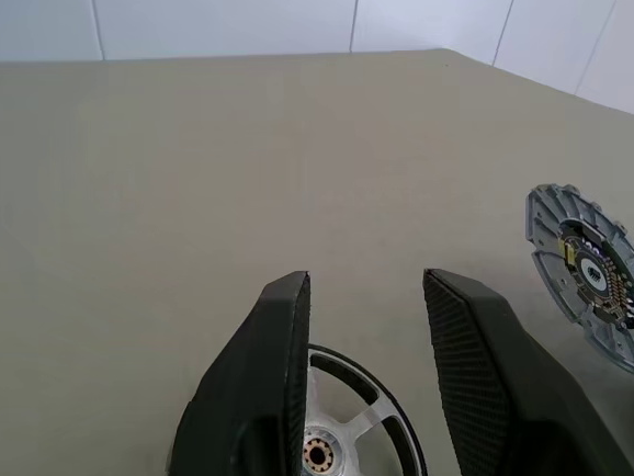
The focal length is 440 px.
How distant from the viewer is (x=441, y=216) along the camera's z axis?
0.309m

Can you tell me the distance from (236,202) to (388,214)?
10.6cm

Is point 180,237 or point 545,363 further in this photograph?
point 180,237

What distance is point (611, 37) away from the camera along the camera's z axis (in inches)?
33.23

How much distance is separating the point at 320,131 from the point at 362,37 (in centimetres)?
36.4

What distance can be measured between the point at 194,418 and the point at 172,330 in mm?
146

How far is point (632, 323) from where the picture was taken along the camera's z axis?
175mm

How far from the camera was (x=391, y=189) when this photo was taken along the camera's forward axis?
0.334 metres

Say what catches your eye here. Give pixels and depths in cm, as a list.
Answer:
- spoked rotor (347, 452): 12.9 cm

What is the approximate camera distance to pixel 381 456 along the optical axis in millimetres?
156

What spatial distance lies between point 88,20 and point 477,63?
64.0 cm

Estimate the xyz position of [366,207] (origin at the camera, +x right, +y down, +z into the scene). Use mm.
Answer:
(36, -21, 307)

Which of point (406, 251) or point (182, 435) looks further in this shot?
point (406, 251)

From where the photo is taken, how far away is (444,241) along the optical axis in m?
0.282

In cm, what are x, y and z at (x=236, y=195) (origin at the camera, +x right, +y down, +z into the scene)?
(-5.6, -2.9, 30.4)

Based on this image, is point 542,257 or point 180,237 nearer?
point 542,257

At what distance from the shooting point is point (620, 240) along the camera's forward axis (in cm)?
18.6

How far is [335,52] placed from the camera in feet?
2.272
